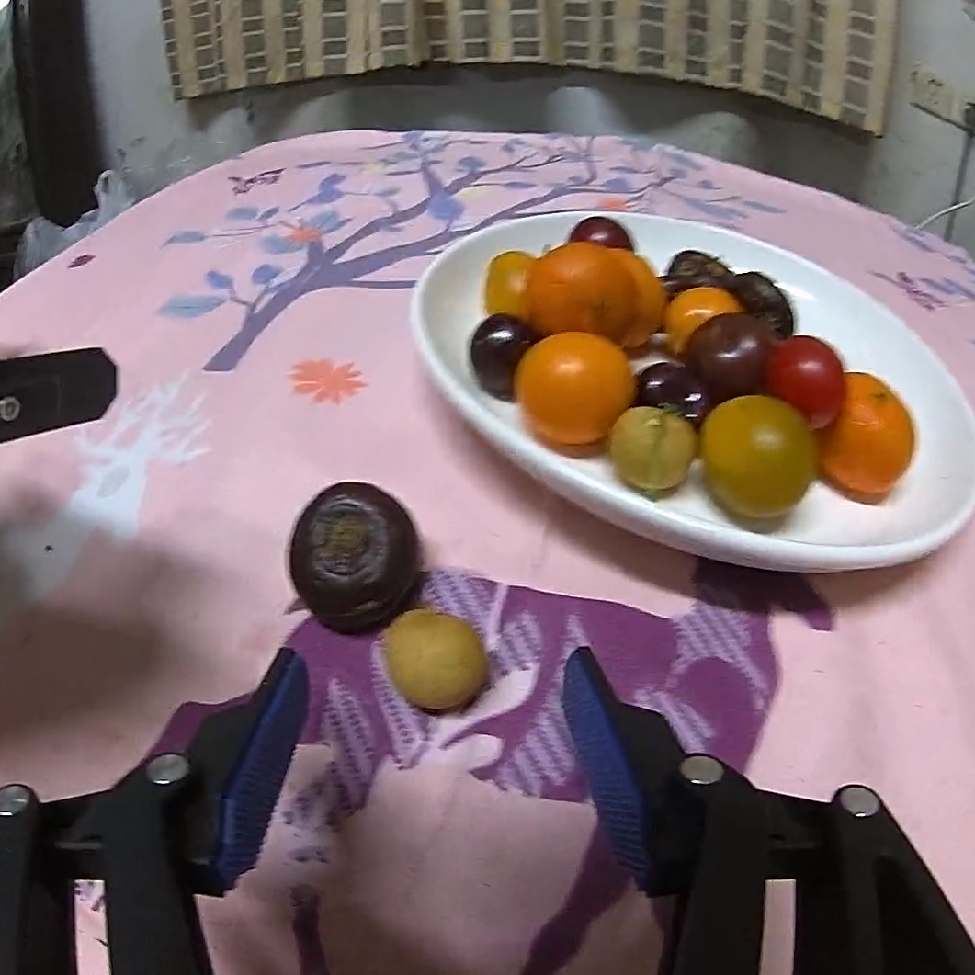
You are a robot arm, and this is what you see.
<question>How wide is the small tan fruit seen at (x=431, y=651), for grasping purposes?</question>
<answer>roughly 0.9 inches</answer>
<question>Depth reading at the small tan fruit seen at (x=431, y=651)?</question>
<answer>roughly 5.0 inches</answer>
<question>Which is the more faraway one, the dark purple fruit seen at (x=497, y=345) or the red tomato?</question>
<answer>the dark purple fruit</answer>
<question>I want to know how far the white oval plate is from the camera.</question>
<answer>roughly 6.1 inches</answer>
